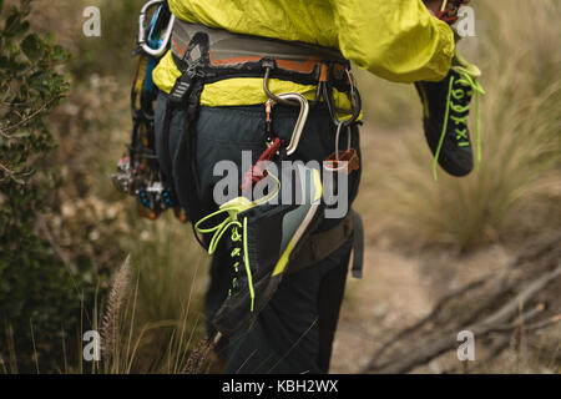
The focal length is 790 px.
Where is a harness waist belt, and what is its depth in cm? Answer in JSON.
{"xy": [256, 56], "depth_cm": 119.2}
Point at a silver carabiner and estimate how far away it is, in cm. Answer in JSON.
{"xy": [299, 120], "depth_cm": 117.5}
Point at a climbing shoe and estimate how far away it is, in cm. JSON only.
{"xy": [262, 242], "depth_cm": 113.7}
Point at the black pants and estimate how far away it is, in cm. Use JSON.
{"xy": [301, 291], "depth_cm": 132.7}
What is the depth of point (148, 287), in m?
1.790
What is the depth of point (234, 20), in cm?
117.9
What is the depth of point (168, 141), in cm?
128.9
